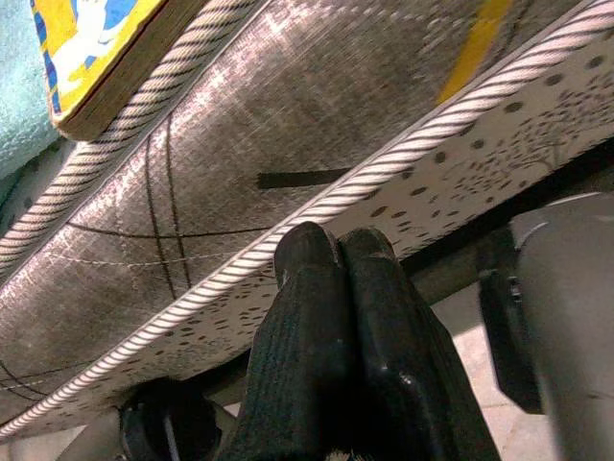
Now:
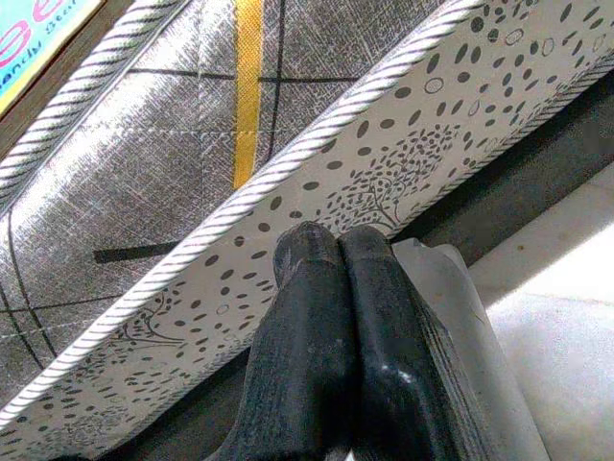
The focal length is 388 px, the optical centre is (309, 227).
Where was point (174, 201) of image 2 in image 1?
[366, 115]
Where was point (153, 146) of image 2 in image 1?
[367, 36]
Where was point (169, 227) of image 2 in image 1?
[348, 149]
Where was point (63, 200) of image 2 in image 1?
[238, 106]
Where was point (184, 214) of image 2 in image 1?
[369, 135]
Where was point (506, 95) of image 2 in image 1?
out of view
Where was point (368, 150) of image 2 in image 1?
[608, 59]
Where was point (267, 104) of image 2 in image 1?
out of view
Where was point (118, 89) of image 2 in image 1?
out of view
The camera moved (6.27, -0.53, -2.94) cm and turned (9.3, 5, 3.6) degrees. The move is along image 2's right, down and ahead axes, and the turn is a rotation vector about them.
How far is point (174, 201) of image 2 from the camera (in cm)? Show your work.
Match in image 1: (366, 115)
Lens distortion: small
Without the rotation = (366, 115) rotated by (-9.3, -5, -3.6) degrees = (326, 179)
Disparity in x = 326 - 174 = 152 px
Pixels from centre = 326 - 309 = 17 px
Depth = (focal length * move right - pixels from centre * move ahead) / disparity = (388 * 6.27 - 17 * (-2.94)) / 152 = (2432.76 - (-49.98)) / 152 = 2482.74 / 152 = 16.3 cm
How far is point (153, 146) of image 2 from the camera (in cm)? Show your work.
Match in image 1: (367, 36)
Lens distortion: small
Without the rotation = (367, 36) rotated by (-9.3, -5, -3.6) degrees = (321, 108)
Disparity in x = 321 - 153 = 168 px
Pixels from centre = 321 - 309 = 12 px
Depth = (focal length * move right - pixels from centre * move ahead) / disparity = (388 * 6.27 - 12 * (-2.94)) / 168 = (2432.76 - (-35.28)) / 168 = 2468.04 / 168 = 14.7 cm
